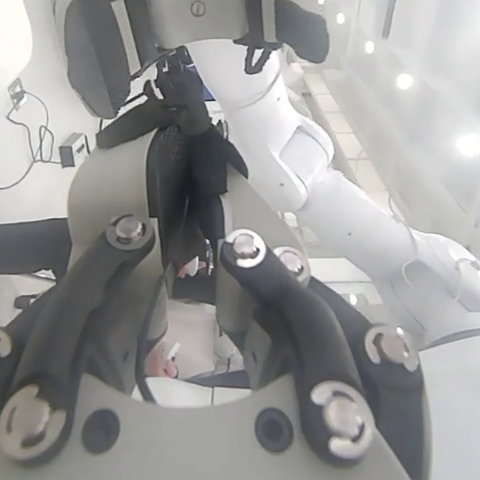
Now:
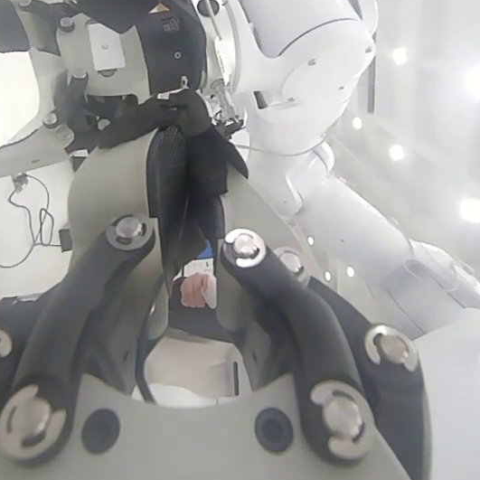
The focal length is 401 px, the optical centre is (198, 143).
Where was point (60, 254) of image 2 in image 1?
[60, 171]
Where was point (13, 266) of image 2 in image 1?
[11, 185]
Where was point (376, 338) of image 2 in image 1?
on the gripper
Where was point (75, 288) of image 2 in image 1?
on the gripper
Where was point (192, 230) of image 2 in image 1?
on the gripper
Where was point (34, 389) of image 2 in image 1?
on the gripper
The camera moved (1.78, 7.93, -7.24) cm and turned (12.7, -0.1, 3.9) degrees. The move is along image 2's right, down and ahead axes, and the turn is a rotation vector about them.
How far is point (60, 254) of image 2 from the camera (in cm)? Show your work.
Match in image 1: (60, 171)
Lens distortion: small
Without the rotation = (60, 171) rotated by (-12.7, 0.1, -3.9) degrees = (60, 273)
Disparity in y = 273 - 254 = 19 px
Pixels from centre = 273 - 143 = 130 px
Depth = (focal length * move down - pixels from centre * move ahead) / disparity = (401 * 7.93 - 130 * (-7.24)) / 19 = (3179.93 - (-941.2)) / 19 = 4121.13 / 19 = 216.9 cm
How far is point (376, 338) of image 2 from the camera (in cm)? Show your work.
Match in image 1: it moves with the camera, so can't triangulate
Estimated depth: about 7.6 cm
